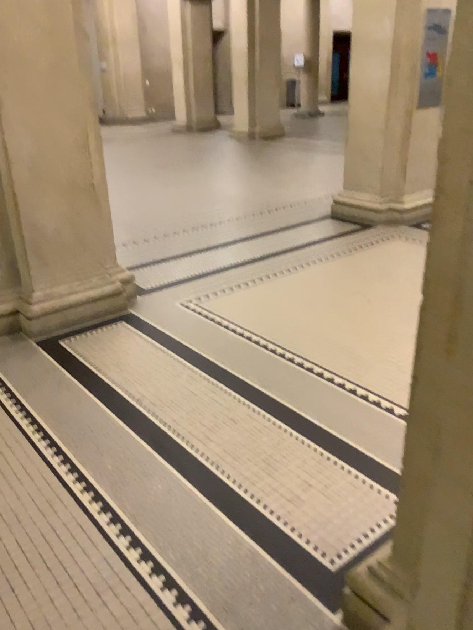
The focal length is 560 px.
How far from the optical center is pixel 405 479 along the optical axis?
1.59 m

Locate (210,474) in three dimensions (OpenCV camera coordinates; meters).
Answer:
(-0.11, 0.70, 2.48)

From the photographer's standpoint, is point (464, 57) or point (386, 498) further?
point (386, 498)

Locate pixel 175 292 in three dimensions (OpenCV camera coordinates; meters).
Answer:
(-0.48, -0.18, 4.44)

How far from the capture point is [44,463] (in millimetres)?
2577

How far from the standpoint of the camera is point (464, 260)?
3.39 feet

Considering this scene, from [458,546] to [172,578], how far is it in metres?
1.12

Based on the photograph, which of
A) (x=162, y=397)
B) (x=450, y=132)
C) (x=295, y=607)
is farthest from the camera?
(x=162, y=397)

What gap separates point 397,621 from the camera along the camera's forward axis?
1.54 metres

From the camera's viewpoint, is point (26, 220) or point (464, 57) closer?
point (464, 57)

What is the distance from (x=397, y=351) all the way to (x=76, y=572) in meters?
2.25

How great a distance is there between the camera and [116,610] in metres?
1.87

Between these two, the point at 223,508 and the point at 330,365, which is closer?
the point at 223,508

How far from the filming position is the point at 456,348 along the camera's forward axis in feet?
3.59

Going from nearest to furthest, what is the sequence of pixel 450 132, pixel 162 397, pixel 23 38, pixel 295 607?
1. pixel 450 132
2. pixel 295 607
3. pixel 162 397
4. pixel 23 38

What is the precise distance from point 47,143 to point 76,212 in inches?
19.2

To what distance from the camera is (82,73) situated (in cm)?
360

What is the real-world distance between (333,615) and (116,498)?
99cm

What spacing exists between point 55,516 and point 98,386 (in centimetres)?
100

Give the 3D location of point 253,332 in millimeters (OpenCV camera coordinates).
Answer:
(110, 119, 3757)

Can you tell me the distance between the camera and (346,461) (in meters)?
2.54

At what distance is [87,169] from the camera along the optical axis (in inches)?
150

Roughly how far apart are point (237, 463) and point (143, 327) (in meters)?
1.60
